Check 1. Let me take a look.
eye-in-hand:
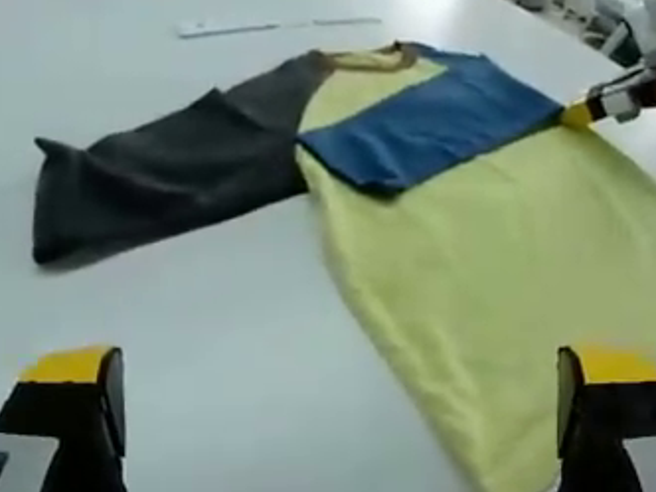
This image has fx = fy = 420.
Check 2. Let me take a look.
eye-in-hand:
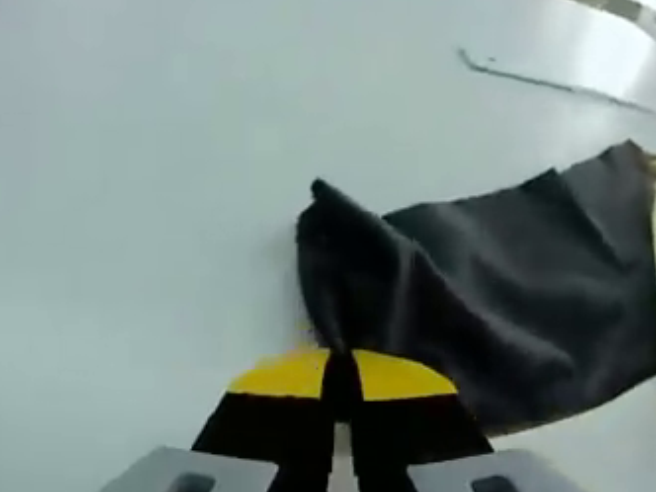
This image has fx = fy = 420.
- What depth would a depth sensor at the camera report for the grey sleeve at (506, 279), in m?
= 0.180
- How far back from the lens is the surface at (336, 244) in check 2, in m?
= 0.169
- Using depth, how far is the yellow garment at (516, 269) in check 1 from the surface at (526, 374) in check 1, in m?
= 0.076
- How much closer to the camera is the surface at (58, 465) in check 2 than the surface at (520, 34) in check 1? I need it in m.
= 0.496
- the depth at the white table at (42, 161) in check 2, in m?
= 0.200
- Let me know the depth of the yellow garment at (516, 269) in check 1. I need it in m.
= 0.255
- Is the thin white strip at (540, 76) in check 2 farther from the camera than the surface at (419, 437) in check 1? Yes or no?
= Yes
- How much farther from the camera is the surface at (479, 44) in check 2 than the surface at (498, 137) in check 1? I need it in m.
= 0.054
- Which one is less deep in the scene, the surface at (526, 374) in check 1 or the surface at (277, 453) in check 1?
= surface at (277, 453) in check 1
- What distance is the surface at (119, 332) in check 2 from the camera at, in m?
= 0.148
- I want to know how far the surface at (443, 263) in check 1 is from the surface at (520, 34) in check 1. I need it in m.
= 0.575
